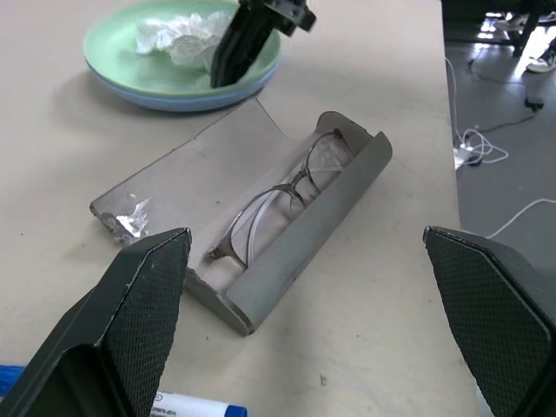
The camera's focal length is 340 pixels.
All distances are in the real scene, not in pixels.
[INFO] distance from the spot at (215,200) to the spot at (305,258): 7 cm
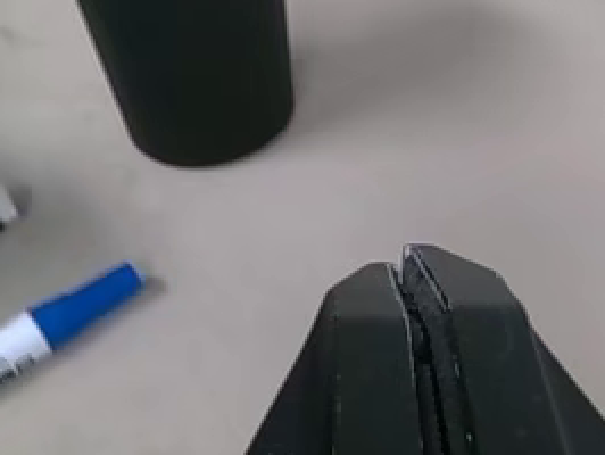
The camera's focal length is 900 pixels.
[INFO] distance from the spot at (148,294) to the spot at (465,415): 21 cm
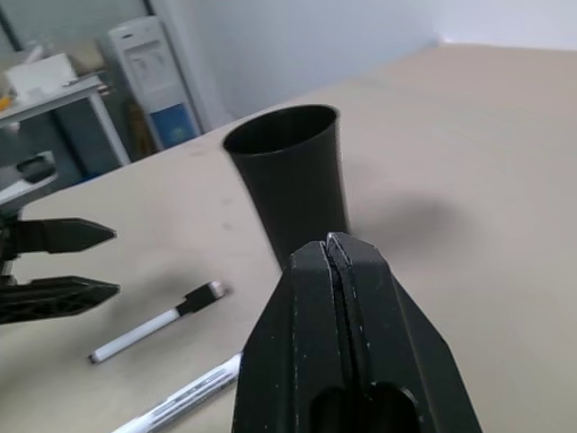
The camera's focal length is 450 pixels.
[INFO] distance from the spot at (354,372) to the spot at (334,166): 26 cm
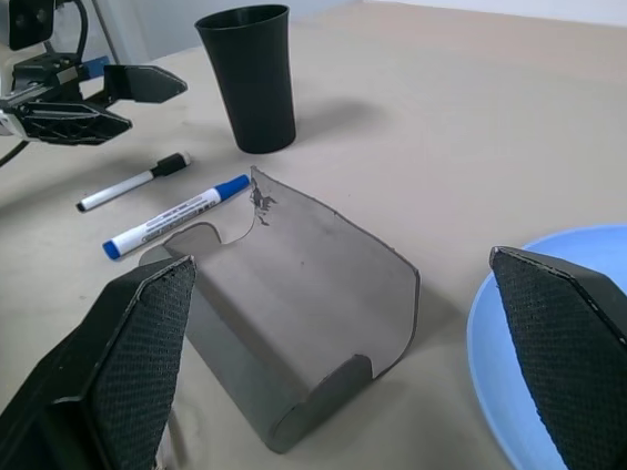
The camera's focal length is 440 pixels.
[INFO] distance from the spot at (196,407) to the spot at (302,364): 5 cm
